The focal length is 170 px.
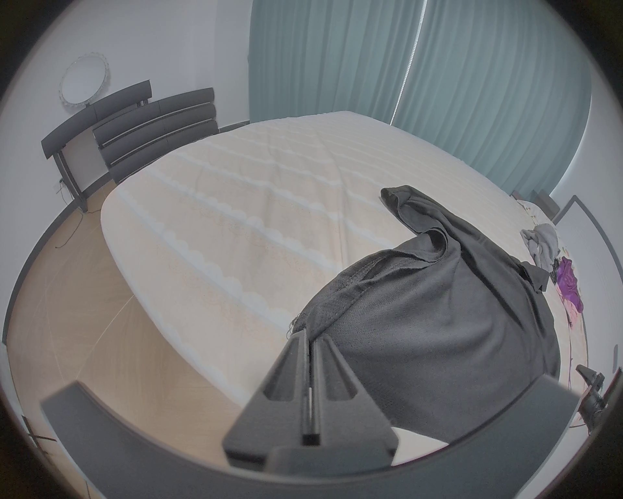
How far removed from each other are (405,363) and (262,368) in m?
0.12

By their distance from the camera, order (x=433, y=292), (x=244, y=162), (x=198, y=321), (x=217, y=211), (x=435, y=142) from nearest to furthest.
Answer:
(x=198, y=321) < (x=433, y=292) < (x=217, y=211) < (x=244, y=162) < (x=435, y=142)

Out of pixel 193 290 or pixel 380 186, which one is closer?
pixel 193 290

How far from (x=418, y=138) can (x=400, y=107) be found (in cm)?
45.4

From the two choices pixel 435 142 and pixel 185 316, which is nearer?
pixel 185 316

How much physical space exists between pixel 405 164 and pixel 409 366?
502 mm

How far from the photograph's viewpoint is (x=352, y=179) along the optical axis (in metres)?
0.30

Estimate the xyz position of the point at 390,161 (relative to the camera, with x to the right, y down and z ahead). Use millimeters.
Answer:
(219, -240, 404)

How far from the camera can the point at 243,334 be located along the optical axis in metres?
0.13

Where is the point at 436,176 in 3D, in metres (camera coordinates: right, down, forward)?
(0.394, -0.228, 0.425)

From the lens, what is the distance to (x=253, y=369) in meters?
0.11

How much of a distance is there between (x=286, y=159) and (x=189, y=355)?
1.154 ft

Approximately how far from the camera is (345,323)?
0.12 meters

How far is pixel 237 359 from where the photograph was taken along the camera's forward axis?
0.381ft

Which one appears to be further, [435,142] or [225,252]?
[435,142]

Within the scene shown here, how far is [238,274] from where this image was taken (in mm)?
159

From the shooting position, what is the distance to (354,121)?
0.76 m

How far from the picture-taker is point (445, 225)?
0.23 metres

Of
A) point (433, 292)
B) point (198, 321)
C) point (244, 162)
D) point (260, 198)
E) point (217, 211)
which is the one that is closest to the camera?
point (198, 321)

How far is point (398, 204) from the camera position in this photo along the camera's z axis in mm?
248

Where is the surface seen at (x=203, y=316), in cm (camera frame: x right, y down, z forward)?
(-9.7, 6.1, 13.1)

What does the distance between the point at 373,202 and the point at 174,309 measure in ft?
1.00

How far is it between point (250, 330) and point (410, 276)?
16.6cm
